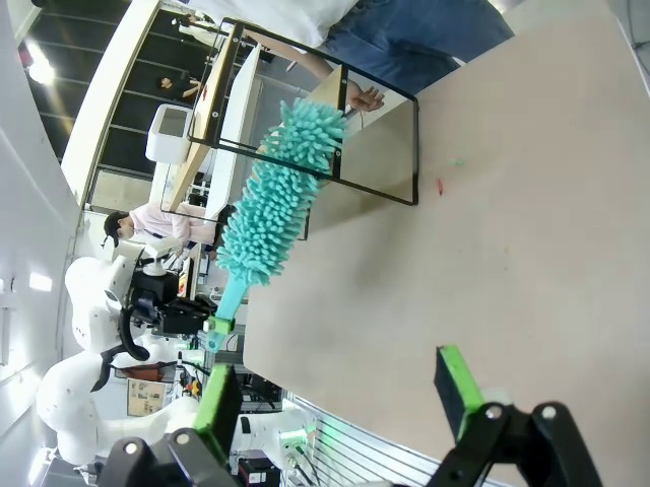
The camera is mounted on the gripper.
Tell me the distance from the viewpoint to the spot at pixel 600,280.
The camera is 27.7 centimetres from the spot at pixel 600,280.
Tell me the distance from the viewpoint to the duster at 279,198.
The camera is 43.3 centimetres from the duster at 279,198.
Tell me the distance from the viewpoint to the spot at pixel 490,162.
The camera is 43.7 centimetres from the spot at pixel 490,162.
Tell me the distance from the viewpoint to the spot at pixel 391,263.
The camera is 60.1 centimetres from the spot at pixel 391,263.
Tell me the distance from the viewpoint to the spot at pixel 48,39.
The camera is 311.8 centimetres from the spot at pixel 48,39.
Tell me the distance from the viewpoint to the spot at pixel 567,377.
The camera is 28.7 centimetres from the spot at pixel 567,377.
